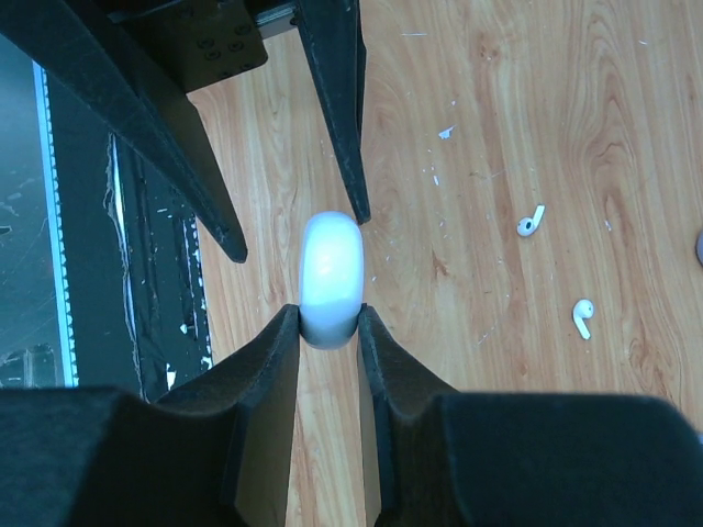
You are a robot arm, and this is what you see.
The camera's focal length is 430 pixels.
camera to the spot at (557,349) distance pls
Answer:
35.9 centimeters, roughly.
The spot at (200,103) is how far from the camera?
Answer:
I'd say 37.7 centimeters.
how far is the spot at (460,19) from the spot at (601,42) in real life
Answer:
It comes to 12.5 centimeters.
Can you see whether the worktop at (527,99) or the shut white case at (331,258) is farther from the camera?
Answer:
I think the worktop.
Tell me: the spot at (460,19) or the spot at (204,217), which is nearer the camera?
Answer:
The spot at (204,217) is closest.
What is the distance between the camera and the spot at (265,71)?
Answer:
Its depth is about 37.7 centimeters.
